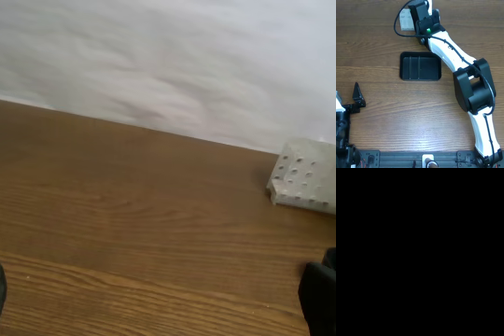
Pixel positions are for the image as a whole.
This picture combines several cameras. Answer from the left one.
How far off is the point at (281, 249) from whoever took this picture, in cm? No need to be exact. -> 40 centimeters
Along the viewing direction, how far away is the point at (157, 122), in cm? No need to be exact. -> 63 centimeters
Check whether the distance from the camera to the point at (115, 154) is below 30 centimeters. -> Nope
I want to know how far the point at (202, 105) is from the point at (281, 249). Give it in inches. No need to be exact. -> 13 inches
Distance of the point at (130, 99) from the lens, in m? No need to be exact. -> 0.61 meters
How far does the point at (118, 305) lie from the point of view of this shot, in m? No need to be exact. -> 0.28 meters
